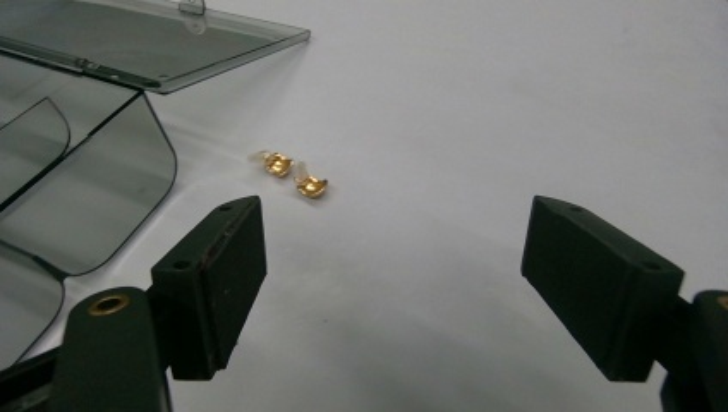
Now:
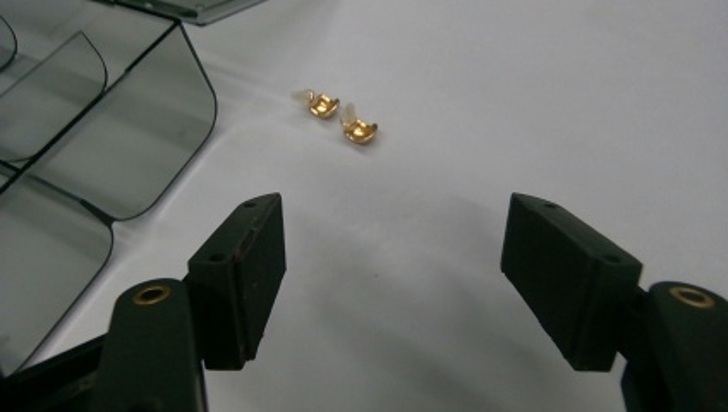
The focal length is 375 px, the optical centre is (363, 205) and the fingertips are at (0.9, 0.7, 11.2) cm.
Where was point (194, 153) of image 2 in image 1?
[153, 209]
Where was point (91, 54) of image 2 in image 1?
[56, 117]
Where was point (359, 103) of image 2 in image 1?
[311, 161]
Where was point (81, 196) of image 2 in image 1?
[34, 253]
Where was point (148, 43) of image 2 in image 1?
[112, 110]
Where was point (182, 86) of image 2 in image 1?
[144, 147]
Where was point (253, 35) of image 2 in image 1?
[214, 101]
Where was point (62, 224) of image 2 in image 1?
[11, 281]
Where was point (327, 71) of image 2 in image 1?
[282, 133]
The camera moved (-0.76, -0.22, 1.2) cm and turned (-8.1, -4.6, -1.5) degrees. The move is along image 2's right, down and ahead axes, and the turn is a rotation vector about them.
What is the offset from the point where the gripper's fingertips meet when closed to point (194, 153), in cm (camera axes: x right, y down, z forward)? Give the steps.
Match in image 1: (153, 209)
Lens distortion: small
With the camera's turn undone = (153, 209) rotated by (8.1, 4.6, 1.5) degrees = (190, 152)
Shift in x = 190 - 194 = -4 px, too small to triangulate
Estimated depth ~ 14.7 cm
Right of the camera = (x - centre x) * depth / focal length = (194 - 363) * 14.7 / 375 = -6.6 cm
Down from the camera = (y - centre y) * depth / focal length = (153 - 205) * 14.7 / 375 = -2.0 cm
From the fingertips = (right, down, depth) - fingertips = (-6.6, -2.0, 14.7) - (0.9, 0.7, 11.2) = (-7.5, -2.7, 3.5) cm
Between the fingers? no
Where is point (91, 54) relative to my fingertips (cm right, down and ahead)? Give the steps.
Match in image 1: (56, 117)
Lens distortion: small
With the camera's turn undone = (56, 117) rotated by (8.1, 4.6, 1.5) degrees = (94, 58)
Shift in y = 58 - 54 = 4 px, too small to triangulate
Estimated depth ~ 17.7 cm
Right of the camera ~ -13.0 cm
Down from the camera ~ -7.3 cm
From the fingertips = (right, down, depth) - fingertips = (-13.0, -7.3, 17.7) - (0.9, 0.7, 11.2) = (-13.9, -8.0, 6.5) cm
Between the fingers? no
